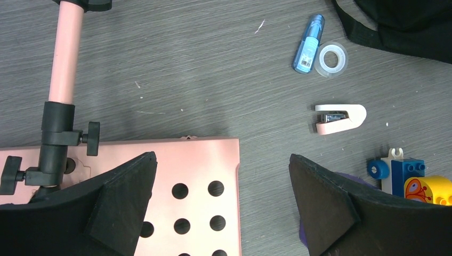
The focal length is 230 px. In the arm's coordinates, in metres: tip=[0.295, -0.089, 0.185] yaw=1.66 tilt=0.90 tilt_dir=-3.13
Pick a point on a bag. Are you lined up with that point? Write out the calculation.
Bag: at (410, 21)
Going straight down, the gripper lands at: (212, 146)
Offset right in the image ≈ 0.251 m
Offset up in the image ≈ 0.158 m
Image right, in the arm's axes = (cos(yaw), sin(yaw)) = (cos(1.66), sin(1.66)) = (-0.089, 0.996)
Image up, in the arm's axes = (-sin(yaw), cos(yaw)) = (-0.996, -0.089)
Move = offset right × image right + offset up × image up = 0.251 × (-0.089, 0.996) + 0.158 × (-0.996, -0.089) = (-0.180, 0.236) m
Target = tip + move = (0.295, -0.089) + (-0.180, 0.236) = (0.115, 0.147) m
Distance to move = √((-0.180)² + 0.236²) = 0.297 m
Lined up (within 0.02 m)? 0.297 ≥ 0.02, so no
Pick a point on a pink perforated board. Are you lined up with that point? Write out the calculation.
Pink perforated board: at (202, 165)
Going straight down, the gripper lands at: (212, 146)
Offset right in the image ≈ -0.011 m
Offset up in the image ≈ -0.022 m
Image right, in the arm's axes = (cos(yaw), sin(yaw)) = (cos(1.66), sin(1.66)) = (-0.089, 0.996)
Image up, in the arm's axes = (-sin(yaw), cos(yaw)) = (-0.996, -0.089)
Move = offset right × image right + offset up × image up = -0.011 × (-0.089, 0.996) + (-0.022) × (-0.996, -0.089) = (0.023, -0.009) m
Target = tip + move = (0.295, -0.089) + (0.023, -0.009) = (0.318, -0.098) m
Distance to move = √(0.023² + (-0.009)²) = 0.025 m
Lined up (within 0.02 m)? 0.025 ≥ 0.02, so no
